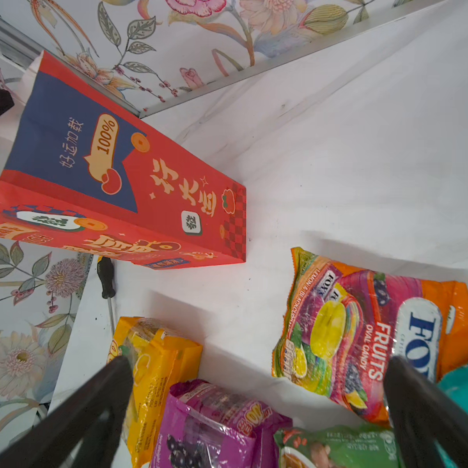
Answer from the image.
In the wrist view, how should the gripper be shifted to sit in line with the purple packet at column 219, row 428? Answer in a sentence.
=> Lining the jaws up with the purple packet at column 219, row 428 requires a translation of 33 mm left and 201 mm down.
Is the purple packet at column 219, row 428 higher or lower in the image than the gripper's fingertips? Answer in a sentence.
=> In the image, the purple packet at column 219, row 428 appears lower than the gripper's fingertips.
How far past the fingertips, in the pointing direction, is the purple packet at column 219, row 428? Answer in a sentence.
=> The forward offset of the purple packet at column 219, row 428 from the gripper's fingertips along the gripper's pointing direction is 85 mm.
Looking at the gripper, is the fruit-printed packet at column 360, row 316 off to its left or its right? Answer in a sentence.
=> Aligning the TCP with the fruit-printed packet at column 360, row 316 requires a shift to the right.
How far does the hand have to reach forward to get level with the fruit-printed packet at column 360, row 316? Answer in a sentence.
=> Ignoring sideways offset, the fruit-printed packet at column 360, row 316 is ahead of the fingertips along the approach axis by 112 mm.
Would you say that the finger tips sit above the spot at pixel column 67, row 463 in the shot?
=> Yes.
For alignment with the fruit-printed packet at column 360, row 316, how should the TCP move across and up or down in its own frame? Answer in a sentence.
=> It's 97 mm right and 90 mm down in the gripper's frame.
